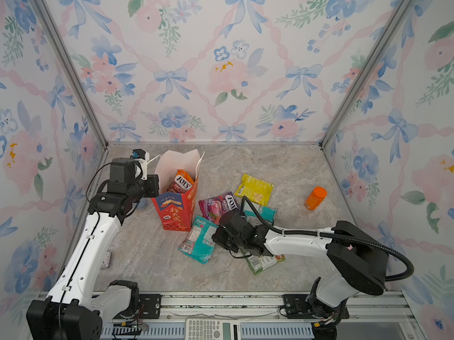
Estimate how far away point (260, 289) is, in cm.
79.3
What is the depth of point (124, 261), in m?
0.85
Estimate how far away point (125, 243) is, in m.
0.89
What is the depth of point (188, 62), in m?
0.94
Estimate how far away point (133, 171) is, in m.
0.60
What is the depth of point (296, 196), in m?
1.03
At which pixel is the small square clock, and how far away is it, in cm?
(105, 263), 81.6 cm
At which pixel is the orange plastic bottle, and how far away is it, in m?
(317, 194), 0.915 m
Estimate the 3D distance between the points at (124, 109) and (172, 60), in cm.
34.2
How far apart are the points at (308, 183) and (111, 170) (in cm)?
88.7
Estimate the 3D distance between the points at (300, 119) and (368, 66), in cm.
33.4
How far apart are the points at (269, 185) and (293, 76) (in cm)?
48.3
